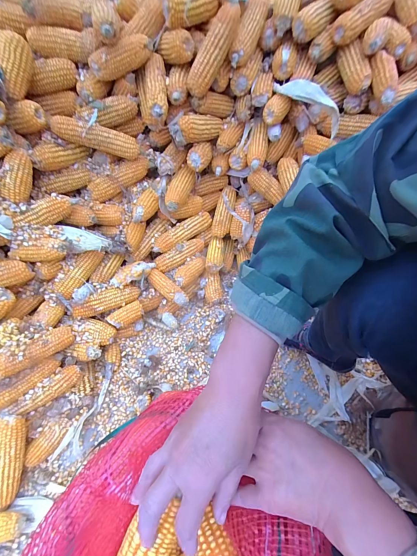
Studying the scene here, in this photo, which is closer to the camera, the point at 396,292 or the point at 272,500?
the point at 272,500

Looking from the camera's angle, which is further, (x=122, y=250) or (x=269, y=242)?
(x=122, y=250)

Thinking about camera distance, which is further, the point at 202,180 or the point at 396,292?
the point at 202,180

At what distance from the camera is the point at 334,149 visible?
253 mm

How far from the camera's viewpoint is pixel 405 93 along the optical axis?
1.907 ft

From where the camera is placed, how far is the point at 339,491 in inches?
6.82

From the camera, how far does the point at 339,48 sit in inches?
20.86

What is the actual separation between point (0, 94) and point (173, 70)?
1.005 ft

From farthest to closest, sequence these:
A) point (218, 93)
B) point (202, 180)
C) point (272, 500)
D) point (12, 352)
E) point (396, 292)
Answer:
point (202, 180) > point (218, 93) > point (12, 352) > point (396, 292) > point (272, 500)

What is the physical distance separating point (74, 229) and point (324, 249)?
0.521 metres

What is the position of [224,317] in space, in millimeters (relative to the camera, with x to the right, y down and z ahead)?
(46, 115, 684)

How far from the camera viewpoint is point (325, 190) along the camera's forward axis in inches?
9.11

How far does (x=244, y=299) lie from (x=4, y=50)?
565mm

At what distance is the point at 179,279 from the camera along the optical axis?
66.4cm

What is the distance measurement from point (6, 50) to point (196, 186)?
15.59 inches

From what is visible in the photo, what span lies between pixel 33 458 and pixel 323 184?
679 mm

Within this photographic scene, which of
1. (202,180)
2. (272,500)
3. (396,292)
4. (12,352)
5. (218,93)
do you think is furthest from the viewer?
(202,180)

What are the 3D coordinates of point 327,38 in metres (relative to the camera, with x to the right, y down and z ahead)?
(0.229, -0.447, 0.528)

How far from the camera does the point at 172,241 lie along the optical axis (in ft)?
2.243

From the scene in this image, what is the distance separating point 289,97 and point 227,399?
61.5cm

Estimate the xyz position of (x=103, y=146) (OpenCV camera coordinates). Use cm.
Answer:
(-21.5, -26.5, 57.3)

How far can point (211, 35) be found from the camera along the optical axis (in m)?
0.484

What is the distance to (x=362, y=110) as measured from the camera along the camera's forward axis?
0.570 metres
